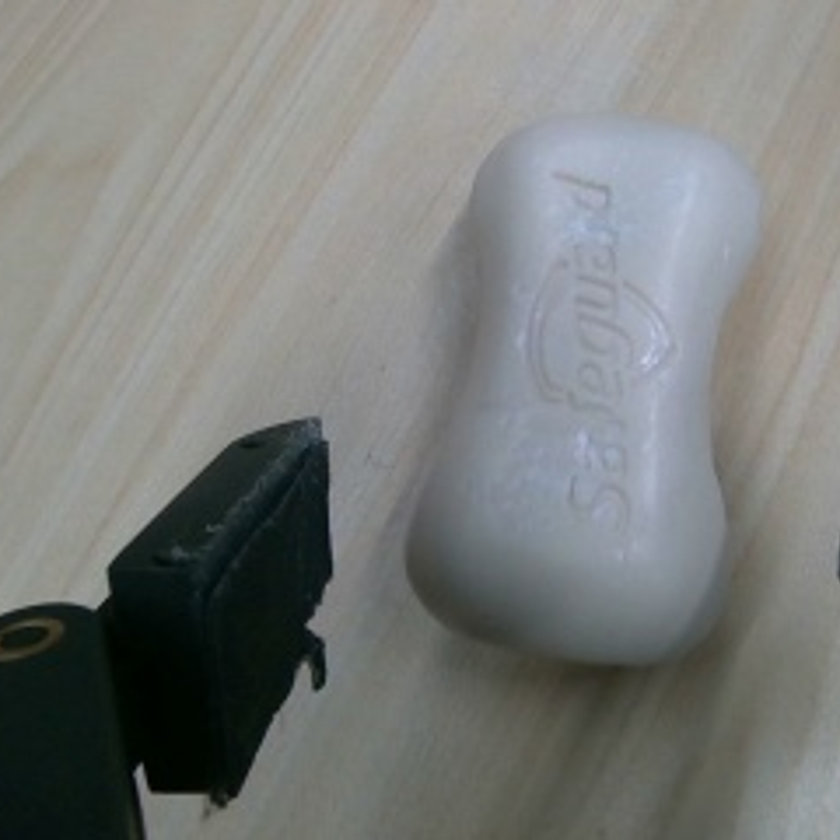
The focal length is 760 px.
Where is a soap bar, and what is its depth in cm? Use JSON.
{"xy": [568, 523], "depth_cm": 11.0}
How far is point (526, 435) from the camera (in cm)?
11.3
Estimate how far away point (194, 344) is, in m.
0.157
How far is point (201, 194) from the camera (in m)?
0.166
